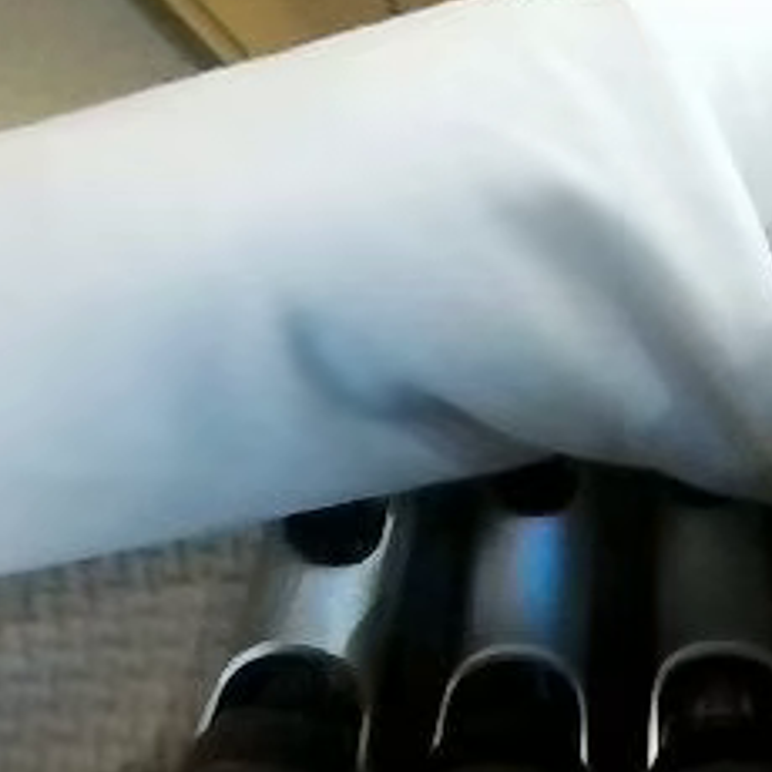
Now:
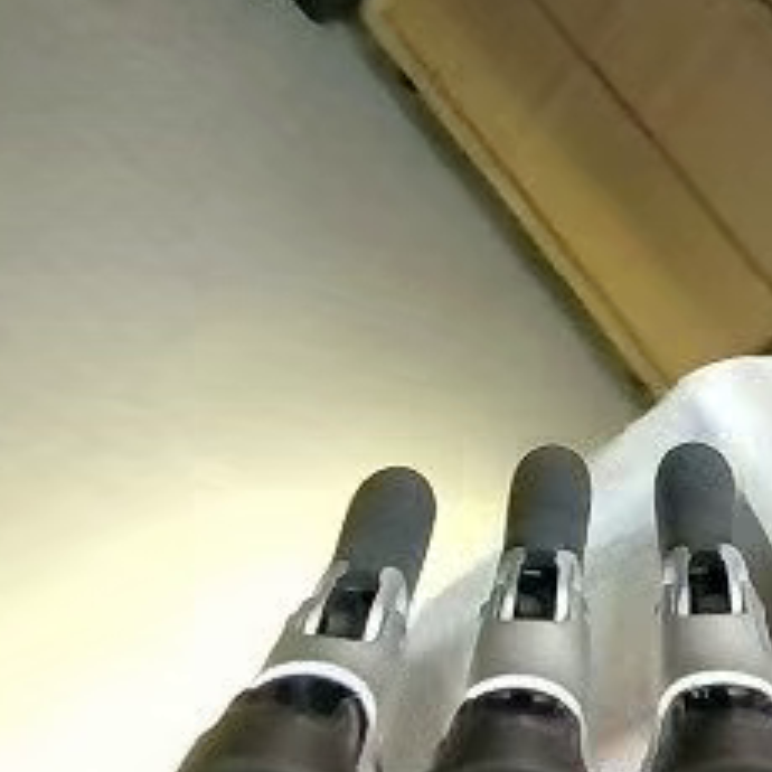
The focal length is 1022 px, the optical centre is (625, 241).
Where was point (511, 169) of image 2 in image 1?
out of view
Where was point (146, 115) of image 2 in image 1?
out of view
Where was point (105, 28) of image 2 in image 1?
out of view
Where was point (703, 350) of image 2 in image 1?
hidden
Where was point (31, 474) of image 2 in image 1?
out of view
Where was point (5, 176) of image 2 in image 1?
out of view
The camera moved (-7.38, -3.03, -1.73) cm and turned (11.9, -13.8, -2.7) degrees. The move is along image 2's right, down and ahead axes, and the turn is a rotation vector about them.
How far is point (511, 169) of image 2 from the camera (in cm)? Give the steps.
In image 1: out of view, so can't triangulate
Depth ≈ 85.1 cm
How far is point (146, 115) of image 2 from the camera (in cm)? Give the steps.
In image 1: out of view, so can't triangulate
Depth ≈ 78.6 cm
